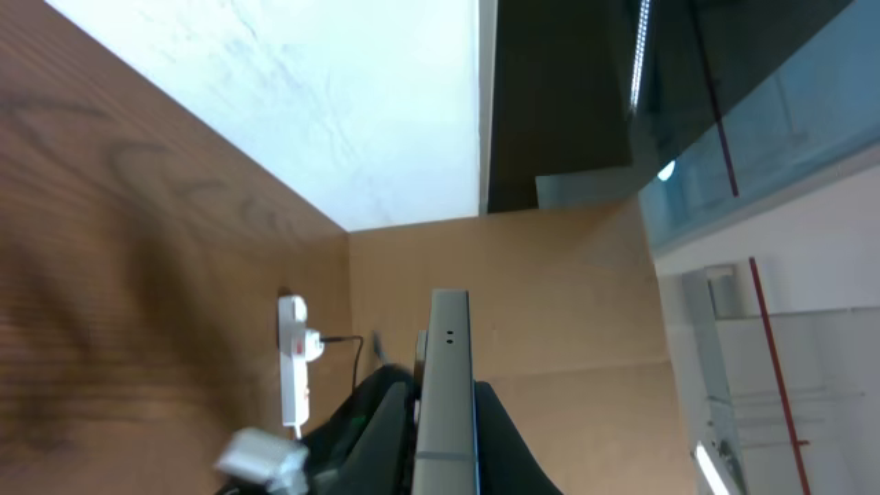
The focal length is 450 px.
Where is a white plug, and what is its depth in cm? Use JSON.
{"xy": [300, 344], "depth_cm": 70.4}
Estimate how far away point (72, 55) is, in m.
0.382
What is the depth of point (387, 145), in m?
0.703
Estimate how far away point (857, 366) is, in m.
2.592
